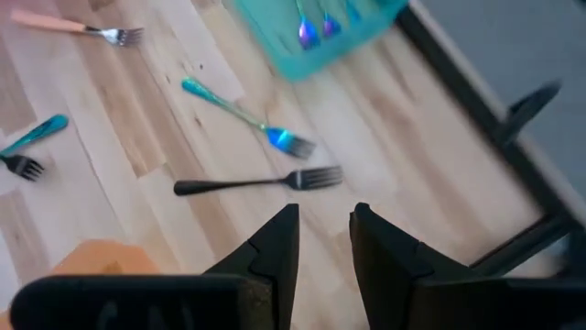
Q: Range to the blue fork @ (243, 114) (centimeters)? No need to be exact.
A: ~39cm.
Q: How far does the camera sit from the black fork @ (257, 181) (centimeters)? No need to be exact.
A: ~37cm.
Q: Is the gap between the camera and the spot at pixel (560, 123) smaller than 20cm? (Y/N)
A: N.
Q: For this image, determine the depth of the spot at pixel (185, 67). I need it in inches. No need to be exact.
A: ~16in.
